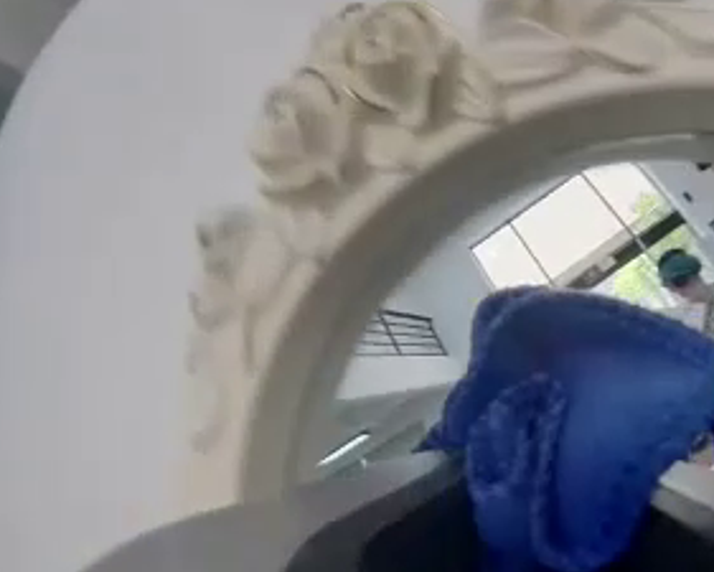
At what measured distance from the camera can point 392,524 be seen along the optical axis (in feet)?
0.24

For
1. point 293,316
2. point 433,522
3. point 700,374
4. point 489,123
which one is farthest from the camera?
point 293,316

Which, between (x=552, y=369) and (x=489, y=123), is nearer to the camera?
(x=552, y=369)

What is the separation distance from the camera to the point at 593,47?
0.10 meters

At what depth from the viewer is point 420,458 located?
9.7cm

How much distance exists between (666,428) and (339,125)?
5.75 inches

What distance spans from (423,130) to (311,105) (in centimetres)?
4.7

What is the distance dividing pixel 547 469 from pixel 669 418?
0.03 metres

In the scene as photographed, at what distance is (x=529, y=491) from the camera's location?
0.08m

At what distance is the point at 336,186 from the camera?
0.15 m

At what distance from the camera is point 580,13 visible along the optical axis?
3.93 inches

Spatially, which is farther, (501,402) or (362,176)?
(362,176)

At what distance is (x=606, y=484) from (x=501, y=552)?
3.2 centimetres

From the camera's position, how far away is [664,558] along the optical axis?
5.5 centimetres

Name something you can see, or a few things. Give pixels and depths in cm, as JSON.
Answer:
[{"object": "cloth", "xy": [567, 448], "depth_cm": 7.5}, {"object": "rose carving", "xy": [405, 77], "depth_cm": 13.3}]

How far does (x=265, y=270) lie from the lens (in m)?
0.17

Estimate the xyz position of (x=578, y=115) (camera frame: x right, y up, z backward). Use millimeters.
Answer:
(75, 63, -114)

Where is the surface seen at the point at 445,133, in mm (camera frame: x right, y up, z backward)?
(30, 56, -133)
